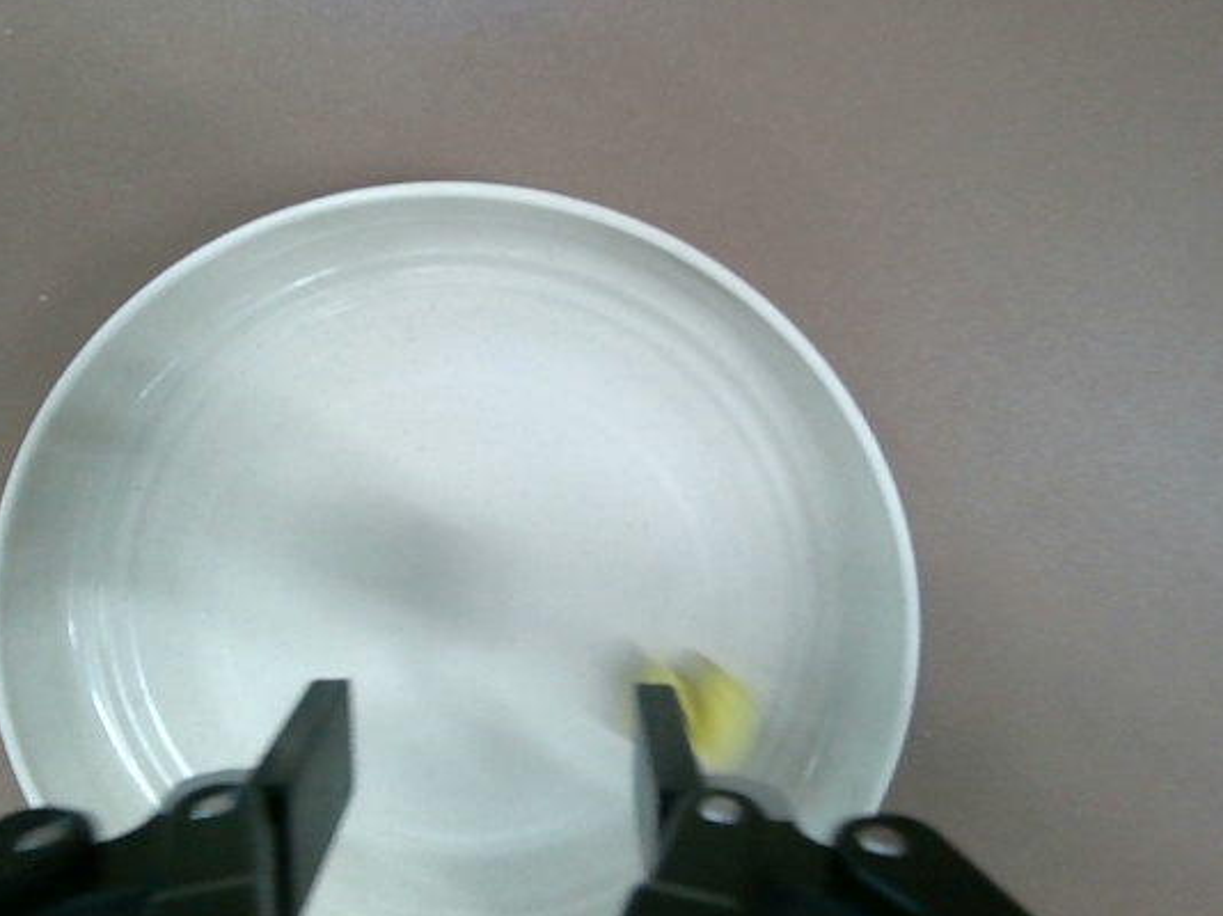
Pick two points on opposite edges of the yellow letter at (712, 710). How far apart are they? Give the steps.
True size ≈ 2.8 cm
Edge pixels: (675, 663), (747, 755)
Apparent size = √((747 - 675)² + (755 - 663)²) = 117 px
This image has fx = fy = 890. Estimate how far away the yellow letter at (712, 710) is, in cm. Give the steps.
Distance from the camera = focal length × true size / apparent size = 890 × 2.8 / 117 = 21.3 cm
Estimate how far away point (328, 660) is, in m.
0.211
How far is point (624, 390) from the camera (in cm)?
20.0
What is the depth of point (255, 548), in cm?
20.5
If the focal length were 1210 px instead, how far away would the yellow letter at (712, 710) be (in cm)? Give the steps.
Distance from the camera = focal length × true size / apparent size = 1210 × 2.8 / 117 = 29.0 cm
